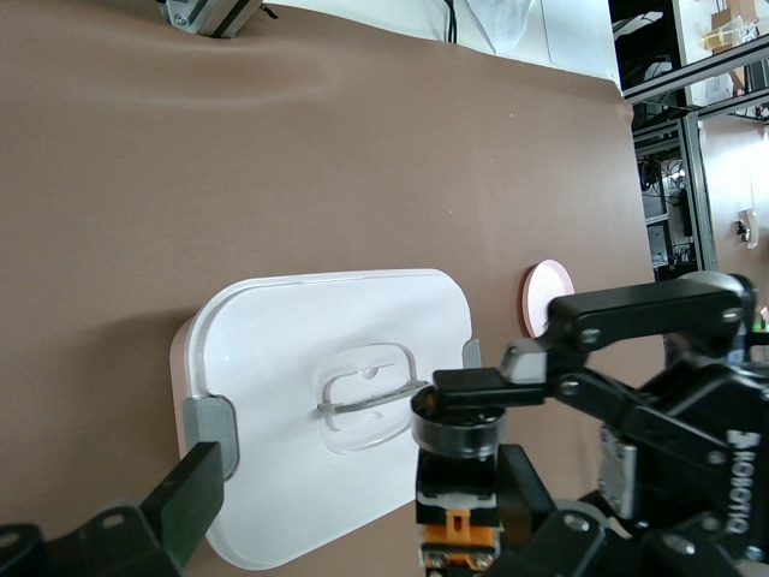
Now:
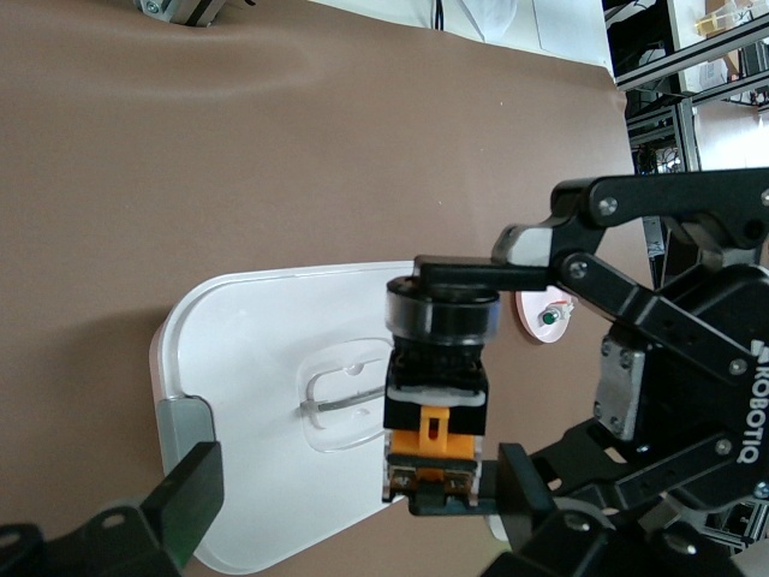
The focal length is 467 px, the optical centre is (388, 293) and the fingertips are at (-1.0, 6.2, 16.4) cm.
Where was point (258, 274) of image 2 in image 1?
[279, 279]
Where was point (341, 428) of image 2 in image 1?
[356, 430]
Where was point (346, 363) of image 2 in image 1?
[361, 367]
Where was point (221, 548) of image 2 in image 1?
[240, 543]
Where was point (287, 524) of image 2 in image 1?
[305, 522]
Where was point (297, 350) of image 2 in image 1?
[314, 353]
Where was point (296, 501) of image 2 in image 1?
[313, 500]
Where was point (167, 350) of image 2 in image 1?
[193, 351]
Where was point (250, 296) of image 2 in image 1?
[271, 301]
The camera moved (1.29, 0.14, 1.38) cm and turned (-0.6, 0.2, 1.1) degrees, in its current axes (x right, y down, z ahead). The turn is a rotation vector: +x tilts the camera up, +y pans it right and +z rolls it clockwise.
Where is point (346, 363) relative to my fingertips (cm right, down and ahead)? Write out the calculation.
Match in image 1: (361, 367)
Lens distortion: small
Without the rotation = (361, 367) rotated by (0.6, -0.2, -1.1) degrees = (361, 363)
Shift in x = 361 - 346 = 15 px
Pixels from centre = 361 - 388 = -27 px
Depth = (focal length × move right - pixels from centre × move ahead) / shift = (467 × 1.29 - (-27) × 1.38) / 15 = (602.43 - (-37.26)) / 15 = 639.69 / 15 = 42.6 cm
Right of the camera = (x - centre x) × depth / focal length = (346 - 388) × 42.6 / 467 = -3.8 cm
Down from the camera = (y - centre y) × depth / focal length = (363 - 293) × 42.6 / 467 = 6.4 cm
From the fingertips = (right, down, depth) - fingertips = (-3.8, 6.4, 42.6) - (-1.0, 6.2, 16.4) = (-2.8, 0.2, 26.2) cm
Between the fingers? no
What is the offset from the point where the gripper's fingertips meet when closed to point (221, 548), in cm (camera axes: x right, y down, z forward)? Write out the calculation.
Match in image 1: (240, 543)
Lens distortion: small
Without the rotation = (240, 543) rotated by (0.6, -0.2, -1.1) degrees = (244, 540)
Shift in x = 244 - 221 = 23 px
Pixels from centre = 244 - 388 = -144 px
Depth = (focal length × move right - pixels from centre × move ahead) / shift = (467 × 1.29 - (-144) × 1.38) / 23 = (602.43 - (-198.72)) / 23 = 801.15 / 23 = 34.8 cm
Right of the camera ≈ -12.6 cm
Down from the camera ≈ 19.2 cm
From the fingertips = (right, down, depth) - fingertips = (-12.6, 19.2, 34.8) - (-1.0, 6.2, 16.4) = (-11.6, 13.0, 18.4) cm
Between the fingers? no
